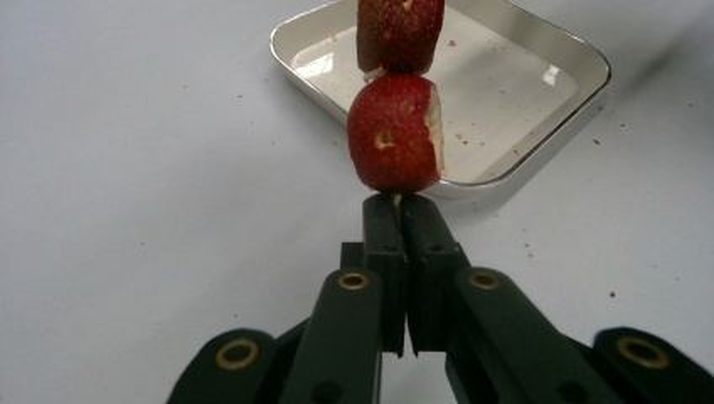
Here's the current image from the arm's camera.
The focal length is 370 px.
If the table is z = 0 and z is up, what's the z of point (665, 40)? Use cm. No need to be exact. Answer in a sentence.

Measured up from the table, point (665, 40) is at 0 centimetres.

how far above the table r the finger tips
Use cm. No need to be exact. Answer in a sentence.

The fingertips are 4 centimetres off the table.

